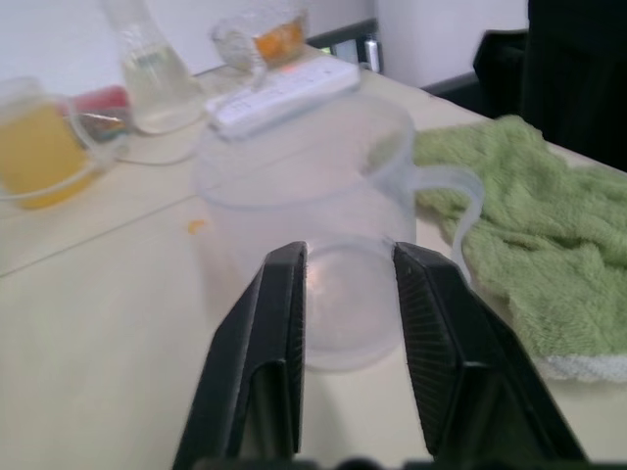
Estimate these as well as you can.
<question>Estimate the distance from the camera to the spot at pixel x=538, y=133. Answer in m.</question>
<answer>0.258 meters</answer>
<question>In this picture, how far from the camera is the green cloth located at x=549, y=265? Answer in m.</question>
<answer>0.185 meters</answer>
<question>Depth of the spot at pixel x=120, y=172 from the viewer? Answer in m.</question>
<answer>0.417 meters</answer>
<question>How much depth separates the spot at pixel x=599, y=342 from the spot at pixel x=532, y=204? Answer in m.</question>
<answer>0.057 meters</answer>
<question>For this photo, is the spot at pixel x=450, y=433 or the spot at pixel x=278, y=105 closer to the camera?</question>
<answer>the spot at pixel x=450, y=433</answer>
